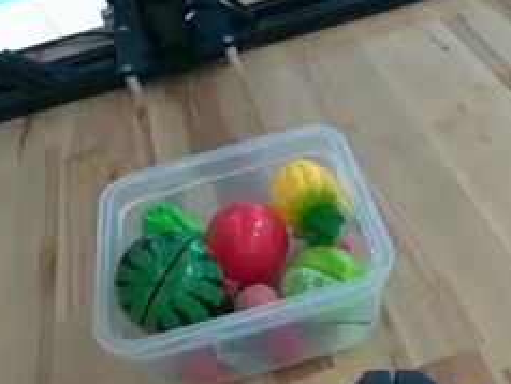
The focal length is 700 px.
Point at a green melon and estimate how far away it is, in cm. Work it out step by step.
Position in the image: (166, 279)
Opposite edges: (117, 293), (217, 268)
Span in pixels = √((217 − 117)² + (293 − 268)²) = 103 px
Physical span ≈ 5.8 cm
Depth = focal length × physical span ÷ span in pixels = 700 × 5.8 ÷ 103 = 39.4 cm
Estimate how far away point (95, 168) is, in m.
0.609
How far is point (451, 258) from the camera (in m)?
0.461
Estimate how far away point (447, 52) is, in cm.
65.7
